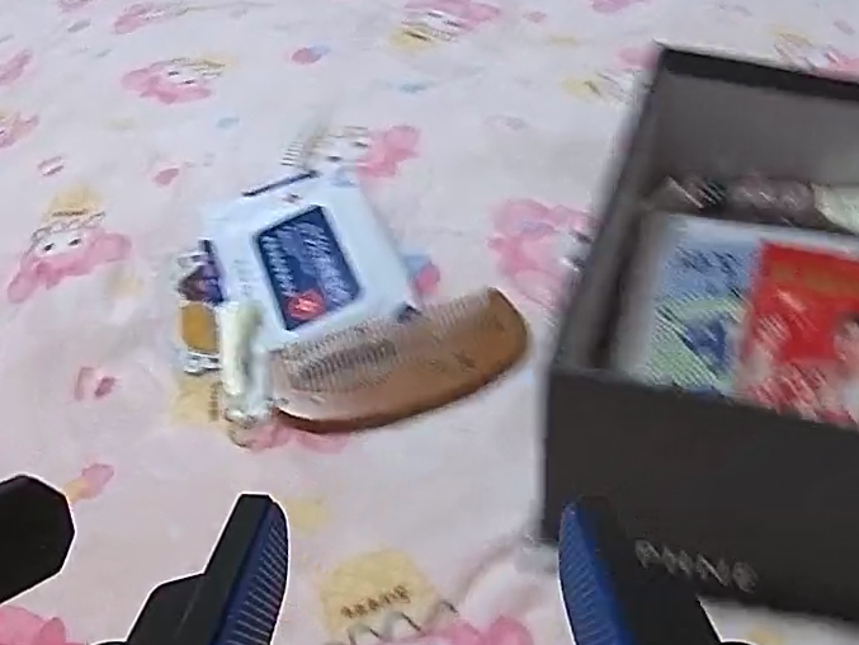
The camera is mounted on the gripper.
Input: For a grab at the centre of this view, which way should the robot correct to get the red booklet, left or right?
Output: Right
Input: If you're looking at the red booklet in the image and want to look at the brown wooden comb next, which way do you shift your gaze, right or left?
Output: Left
